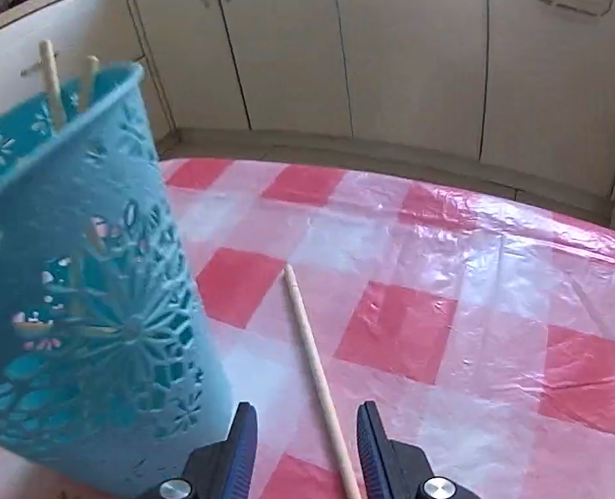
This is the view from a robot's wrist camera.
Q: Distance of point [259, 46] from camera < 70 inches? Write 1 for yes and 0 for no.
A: 1
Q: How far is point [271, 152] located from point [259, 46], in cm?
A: approx. 36.8 centimeters
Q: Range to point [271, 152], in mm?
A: approx. 1298 millimeters
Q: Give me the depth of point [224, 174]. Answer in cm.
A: approx. 34.9 centimeters
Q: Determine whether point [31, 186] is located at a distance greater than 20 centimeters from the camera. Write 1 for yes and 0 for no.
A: 0
